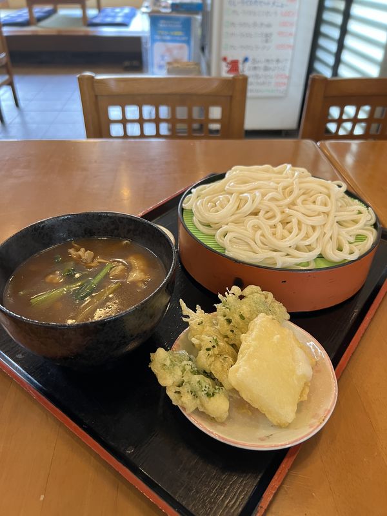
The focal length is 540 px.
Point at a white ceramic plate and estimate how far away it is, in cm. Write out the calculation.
Pixel: (257, 423)
Opposite edges: (194, 424), (336, 389)
Size in the image = √((336 − 194)² + (424 − 389)²) = 146 px
Actual size ≈ 12.5 cm
Distance = focal length × actual size ÷ size in the image = 540 × 12.5 ÷ 146 = 46.2 cm
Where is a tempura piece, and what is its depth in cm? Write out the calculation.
Pixel: (272, 370)
Opposite edges: (262, 313), (284, 427)
Size in the image = √((284 − 262)² + (427 − 313)²) = 116 px
Actual size ≈ 9.7 cm
Distance = focal length × actual size ÷ size in the image = 540 × 9.7 ÷ 116 = 45.2 cm
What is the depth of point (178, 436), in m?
0.471
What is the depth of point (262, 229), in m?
0.609
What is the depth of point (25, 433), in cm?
47.8
